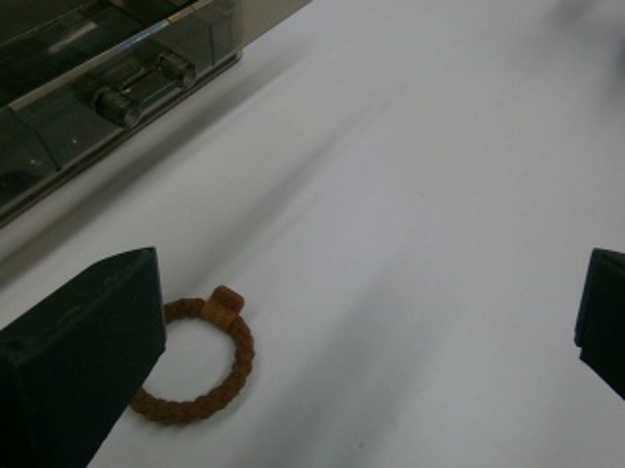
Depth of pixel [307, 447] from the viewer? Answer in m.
Roughly 0.172 meters from the viewpoint.

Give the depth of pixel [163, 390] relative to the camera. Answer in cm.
Looks like 17.8 centimeters.

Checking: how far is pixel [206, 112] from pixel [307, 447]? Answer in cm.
Around 19.4 centimeters, point to point.

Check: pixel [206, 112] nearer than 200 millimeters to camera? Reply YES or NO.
NO

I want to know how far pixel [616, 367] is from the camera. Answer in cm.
Around 7.2 centimeters.

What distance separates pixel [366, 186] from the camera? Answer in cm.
It's about 24.2 centimeters away.

